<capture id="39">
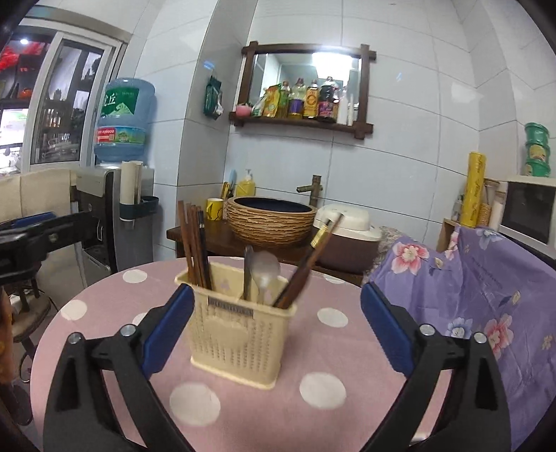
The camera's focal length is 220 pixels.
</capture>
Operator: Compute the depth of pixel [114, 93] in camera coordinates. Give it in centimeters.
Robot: 59.7 centimetres
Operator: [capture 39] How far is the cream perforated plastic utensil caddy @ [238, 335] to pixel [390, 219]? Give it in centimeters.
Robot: 105.7 centimetres
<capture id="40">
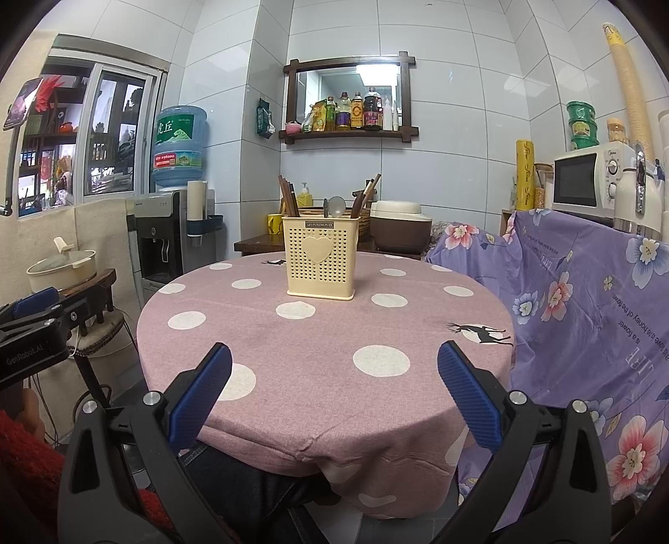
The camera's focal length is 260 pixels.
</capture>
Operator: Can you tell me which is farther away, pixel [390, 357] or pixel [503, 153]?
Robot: pixel [503, 153]
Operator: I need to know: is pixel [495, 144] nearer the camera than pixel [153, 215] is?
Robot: no
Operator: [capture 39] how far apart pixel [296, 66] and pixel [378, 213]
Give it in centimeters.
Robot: 94.6 centimetres
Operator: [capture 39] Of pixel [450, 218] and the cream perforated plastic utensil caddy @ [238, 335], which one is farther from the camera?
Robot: pixel [450, 218]
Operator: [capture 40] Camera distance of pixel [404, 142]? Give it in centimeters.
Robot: 123.6 centimetres
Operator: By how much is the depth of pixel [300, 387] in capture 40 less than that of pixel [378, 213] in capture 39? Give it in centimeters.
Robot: 80.7 centimetres
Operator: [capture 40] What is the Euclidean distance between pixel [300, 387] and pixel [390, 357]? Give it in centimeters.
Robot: 12.4 centimetres
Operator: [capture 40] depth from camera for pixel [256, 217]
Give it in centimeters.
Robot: 127.5 centimetres
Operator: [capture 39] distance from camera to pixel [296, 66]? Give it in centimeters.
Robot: 100.6 centimetres
